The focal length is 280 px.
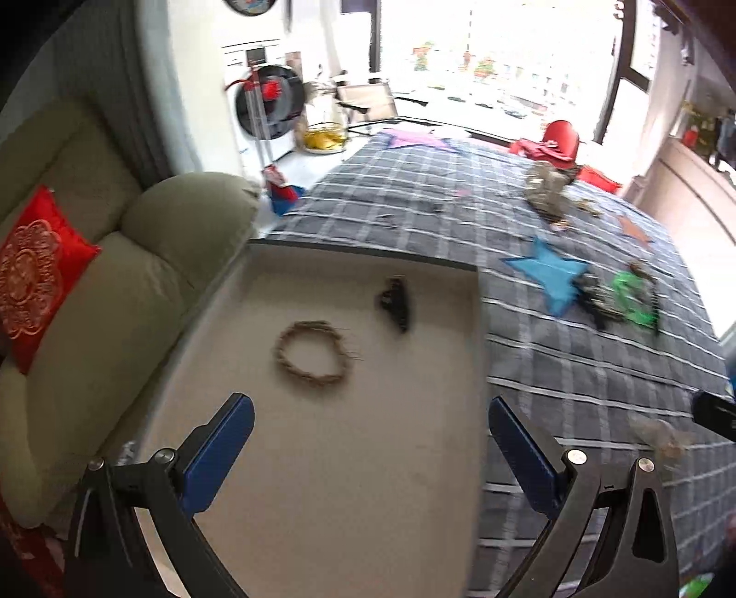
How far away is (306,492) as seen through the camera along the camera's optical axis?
14.3 centimetres

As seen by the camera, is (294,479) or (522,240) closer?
(294,479)

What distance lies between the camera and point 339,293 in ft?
0.768

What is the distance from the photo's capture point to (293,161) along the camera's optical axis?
1.668 m

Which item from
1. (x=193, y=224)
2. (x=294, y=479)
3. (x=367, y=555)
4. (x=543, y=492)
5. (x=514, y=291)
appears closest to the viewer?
(x=543, y=492)

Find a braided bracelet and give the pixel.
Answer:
[313, 352]

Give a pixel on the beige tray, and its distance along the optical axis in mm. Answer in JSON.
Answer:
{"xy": [322, 506], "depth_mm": 139}

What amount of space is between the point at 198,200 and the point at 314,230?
1.115 ft

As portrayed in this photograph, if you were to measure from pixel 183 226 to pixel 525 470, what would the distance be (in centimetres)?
56.9

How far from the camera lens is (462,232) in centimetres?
29.8

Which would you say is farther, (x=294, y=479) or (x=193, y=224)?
(x=193, y=224)

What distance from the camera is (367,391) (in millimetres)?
185

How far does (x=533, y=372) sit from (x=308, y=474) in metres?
0.181

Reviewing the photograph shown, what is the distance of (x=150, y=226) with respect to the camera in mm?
447

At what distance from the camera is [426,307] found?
0.227m

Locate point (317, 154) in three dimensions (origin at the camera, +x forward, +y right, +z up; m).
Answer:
(1.740, -0.376, 1.118)

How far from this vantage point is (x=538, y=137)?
5.066 ft

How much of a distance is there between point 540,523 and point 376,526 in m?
0.112

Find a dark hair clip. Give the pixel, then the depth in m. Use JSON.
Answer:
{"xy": [396, 304], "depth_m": 0.210}

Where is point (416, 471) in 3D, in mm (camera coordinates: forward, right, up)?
(154, 28, -96)
